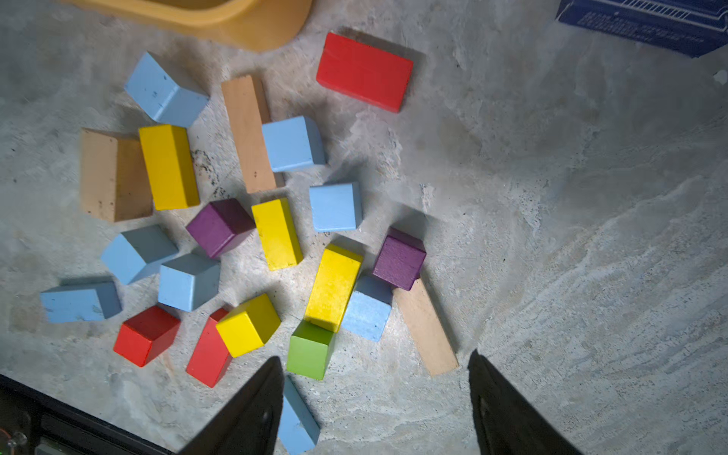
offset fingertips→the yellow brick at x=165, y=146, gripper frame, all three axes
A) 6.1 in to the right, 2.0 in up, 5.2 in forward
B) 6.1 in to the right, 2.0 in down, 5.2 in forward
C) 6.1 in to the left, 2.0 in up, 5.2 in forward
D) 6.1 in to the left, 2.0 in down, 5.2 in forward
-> C)
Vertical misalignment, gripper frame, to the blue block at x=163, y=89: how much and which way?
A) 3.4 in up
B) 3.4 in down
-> A)
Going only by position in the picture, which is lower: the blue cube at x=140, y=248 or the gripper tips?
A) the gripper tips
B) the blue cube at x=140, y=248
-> A)
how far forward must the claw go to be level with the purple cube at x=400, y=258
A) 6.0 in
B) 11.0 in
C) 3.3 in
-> C)
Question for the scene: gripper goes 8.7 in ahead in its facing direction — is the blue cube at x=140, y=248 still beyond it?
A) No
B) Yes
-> A)
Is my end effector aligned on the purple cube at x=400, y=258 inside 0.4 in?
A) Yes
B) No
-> B)
